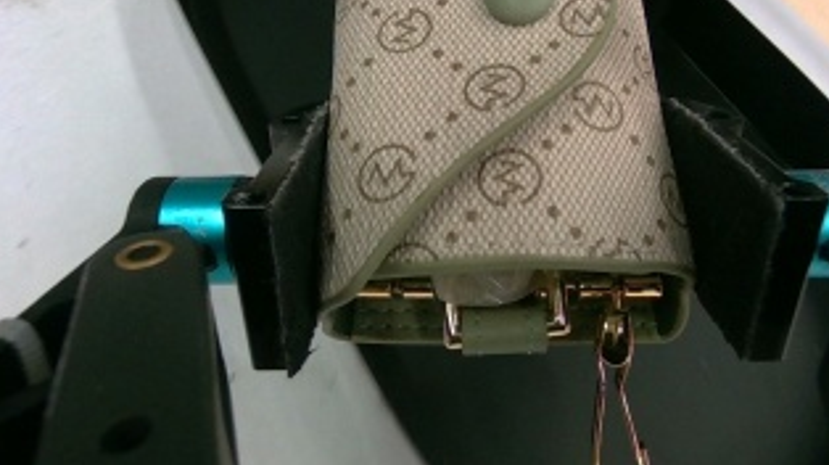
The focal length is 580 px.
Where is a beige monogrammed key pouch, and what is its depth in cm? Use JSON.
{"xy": [502, 180], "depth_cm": 8.2}
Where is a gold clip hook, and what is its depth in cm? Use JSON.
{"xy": [616, 339], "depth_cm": 8.9}
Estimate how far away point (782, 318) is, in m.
0.076
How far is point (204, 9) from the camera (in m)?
0.208
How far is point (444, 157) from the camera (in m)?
0.083
